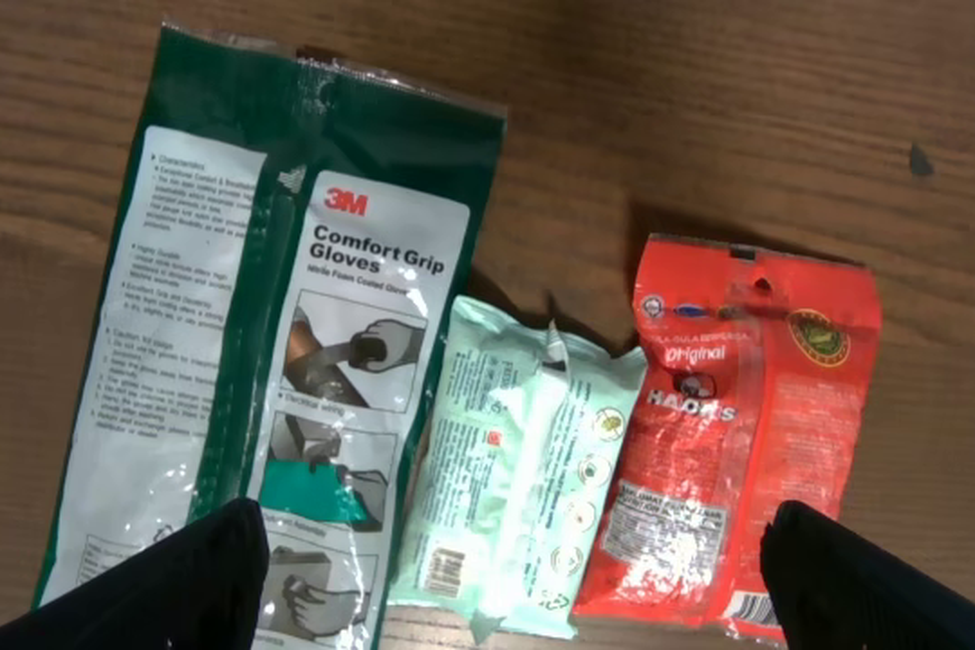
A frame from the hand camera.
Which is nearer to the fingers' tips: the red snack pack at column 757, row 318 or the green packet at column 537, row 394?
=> green packet
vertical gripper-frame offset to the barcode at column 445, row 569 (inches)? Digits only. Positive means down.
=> 4.5
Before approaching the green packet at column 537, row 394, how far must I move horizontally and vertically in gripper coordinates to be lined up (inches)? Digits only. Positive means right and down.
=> (0.4, 2.0)
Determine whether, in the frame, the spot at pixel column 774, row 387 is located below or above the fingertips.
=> above
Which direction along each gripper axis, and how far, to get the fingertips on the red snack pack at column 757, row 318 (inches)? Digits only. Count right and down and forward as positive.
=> (3.9, 1.1, 5.5)
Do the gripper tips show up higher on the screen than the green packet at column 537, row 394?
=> no
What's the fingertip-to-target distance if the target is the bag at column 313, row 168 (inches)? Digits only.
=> 7.0
